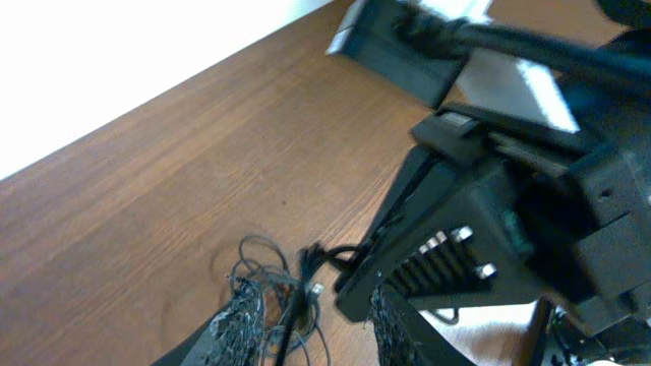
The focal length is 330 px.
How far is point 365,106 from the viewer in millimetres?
686

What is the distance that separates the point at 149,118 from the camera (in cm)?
55.6

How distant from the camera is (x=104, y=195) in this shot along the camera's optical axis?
1.545 feet

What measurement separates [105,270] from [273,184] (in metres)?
0.256

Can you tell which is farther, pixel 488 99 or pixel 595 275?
pixel 488 99

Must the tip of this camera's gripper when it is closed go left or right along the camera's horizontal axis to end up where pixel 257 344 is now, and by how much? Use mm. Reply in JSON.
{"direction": "left", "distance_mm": 17}

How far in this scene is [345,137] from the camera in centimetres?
62.8

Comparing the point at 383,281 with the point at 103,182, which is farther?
the point at 103,182

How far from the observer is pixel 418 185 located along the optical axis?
130mm

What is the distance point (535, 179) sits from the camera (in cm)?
10.8

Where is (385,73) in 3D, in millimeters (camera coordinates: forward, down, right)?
(105, -35, 19)

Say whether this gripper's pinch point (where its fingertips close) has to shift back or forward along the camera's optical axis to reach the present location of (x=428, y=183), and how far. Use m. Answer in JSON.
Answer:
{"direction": "forward", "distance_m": 0.028}

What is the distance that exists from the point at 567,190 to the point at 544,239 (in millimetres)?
27

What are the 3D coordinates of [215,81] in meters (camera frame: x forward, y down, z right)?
(0.632, -0.196, -0.213)

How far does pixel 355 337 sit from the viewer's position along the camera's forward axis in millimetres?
445

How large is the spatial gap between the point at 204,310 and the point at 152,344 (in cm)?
6.7

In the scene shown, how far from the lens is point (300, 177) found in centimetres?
56.0

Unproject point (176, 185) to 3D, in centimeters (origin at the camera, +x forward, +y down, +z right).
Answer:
(50.4, 0.3, -22.9)

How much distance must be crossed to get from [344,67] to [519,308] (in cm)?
57.3

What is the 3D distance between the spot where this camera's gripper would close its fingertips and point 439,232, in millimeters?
54

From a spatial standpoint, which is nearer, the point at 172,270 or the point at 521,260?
the point at 521,260

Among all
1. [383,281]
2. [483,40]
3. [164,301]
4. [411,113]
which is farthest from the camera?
[411,113]

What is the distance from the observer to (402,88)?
10.7 cm

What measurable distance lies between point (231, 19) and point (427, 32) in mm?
635

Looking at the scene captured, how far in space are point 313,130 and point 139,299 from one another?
1.262 feet

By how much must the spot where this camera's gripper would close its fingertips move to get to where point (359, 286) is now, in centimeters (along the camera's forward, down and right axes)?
(4.4, 0.9, 1.5)

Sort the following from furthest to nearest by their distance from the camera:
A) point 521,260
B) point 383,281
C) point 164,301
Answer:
point 164,301
point 383,281
point 521,260
